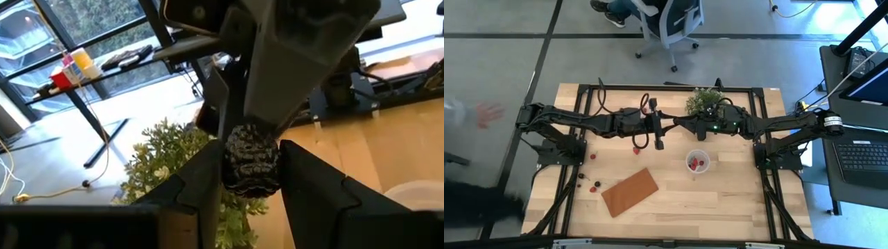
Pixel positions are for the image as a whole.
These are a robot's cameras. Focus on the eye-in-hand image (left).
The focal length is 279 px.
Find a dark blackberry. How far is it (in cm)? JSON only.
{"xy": [250, 160], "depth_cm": 9.8}
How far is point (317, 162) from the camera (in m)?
0.082
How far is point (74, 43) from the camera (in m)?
3.637
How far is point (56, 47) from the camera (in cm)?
374.1
